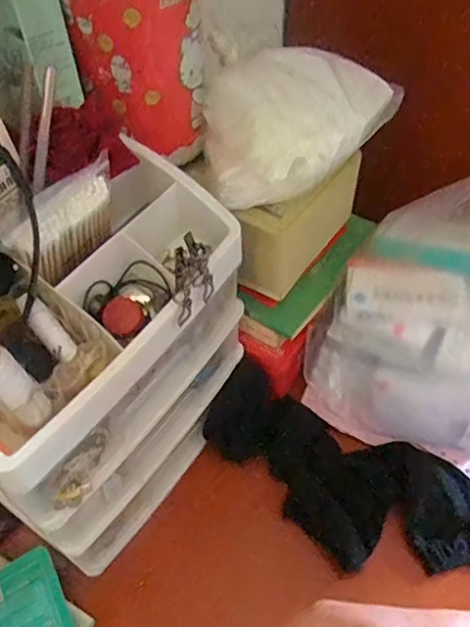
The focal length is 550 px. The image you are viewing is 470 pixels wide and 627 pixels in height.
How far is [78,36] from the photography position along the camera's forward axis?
387 mm

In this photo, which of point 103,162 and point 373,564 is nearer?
point 103,162

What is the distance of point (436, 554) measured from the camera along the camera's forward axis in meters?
0.472

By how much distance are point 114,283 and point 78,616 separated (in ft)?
0.894

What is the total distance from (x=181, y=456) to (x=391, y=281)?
0.250 m

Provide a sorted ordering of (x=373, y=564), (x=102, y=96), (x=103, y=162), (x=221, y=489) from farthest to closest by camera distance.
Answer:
(x=221, y=489) → (x=373, y=564) → (x=102, y=96) → (x=103, y=162)

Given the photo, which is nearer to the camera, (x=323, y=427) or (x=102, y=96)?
(x=102, y=96)

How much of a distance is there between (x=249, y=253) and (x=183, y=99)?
0.432ft

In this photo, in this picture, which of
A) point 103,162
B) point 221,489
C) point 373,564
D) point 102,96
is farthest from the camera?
point 221,489

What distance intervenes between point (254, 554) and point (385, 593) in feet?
0.385

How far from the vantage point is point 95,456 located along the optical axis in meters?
0.367

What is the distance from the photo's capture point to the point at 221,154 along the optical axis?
0.443 m

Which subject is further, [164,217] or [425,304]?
[425,304]

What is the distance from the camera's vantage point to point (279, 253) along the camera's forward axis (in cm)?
46.1

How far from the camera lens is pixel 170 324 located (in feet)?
1.192

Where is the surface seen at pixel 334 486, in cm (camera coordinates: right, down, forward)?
(9.2, 16.1, 50.8)

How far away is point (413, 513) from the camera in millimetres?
490

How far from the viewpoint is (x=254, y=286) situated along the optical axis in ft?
1.671

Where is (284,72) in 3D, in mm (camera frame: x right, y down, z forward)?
(39, -189, 439)

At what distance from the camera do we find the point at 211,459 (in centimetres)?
53.1

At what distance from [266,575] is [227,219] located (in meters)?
0.317

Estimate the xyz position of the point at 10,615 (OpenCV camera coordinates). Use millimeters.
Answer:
(-179, 240, 431)

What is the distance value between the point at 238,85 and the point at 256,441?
0.317 meters
